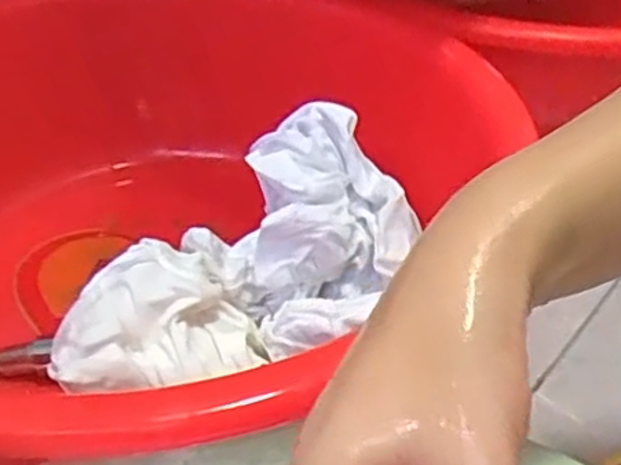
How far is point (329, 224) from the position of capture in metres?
0.471

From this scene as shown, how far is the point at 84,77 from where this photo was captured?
703 millimetres

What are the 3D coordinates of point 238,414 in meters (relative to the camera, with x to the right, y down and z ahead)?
(-0.031, 0.078, 0.340)

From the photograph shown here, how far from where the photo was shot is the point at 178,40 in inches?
28.10

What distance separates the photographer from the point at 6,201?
0.697m

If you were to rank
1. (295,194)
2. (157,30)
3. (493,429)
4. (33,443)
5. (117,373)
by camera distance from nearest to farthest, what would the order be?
(493,429), (33,443), (117,373), (295,194), (157,30)

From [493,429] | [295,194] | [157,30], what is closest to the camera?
[493,429]

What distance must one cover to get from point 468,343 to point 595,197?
66 mm

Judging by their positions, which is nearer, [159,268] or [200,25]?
[159,268]

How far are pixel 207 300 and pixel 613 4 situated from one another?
707 millimetres

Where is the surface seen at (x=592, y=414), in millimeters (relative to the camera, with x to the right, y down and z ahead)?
(196, 126, 554)

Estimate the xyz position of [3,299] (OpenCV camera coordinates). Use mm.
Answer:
(-272, 59, 701)

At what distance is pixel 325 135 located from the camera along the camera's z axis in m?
0.494

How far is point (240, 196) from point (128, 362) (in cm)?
36.1

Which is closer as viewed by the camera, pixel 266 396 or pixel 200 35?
pixel 266 396

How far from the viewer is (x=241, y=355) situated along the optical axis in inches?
17.09

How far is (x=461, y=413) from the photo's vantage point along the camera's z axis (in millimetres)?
225

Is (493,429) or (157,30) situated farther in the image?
(157,30)

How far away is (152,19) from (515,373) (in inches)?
21.84

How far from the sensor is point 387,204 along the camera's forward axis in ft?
1.567

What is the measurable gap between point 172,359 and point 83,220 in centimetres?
34.9

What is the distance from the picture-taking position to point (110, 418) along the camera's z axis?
331mm

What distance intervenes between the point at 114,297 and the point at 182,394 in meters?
0.097
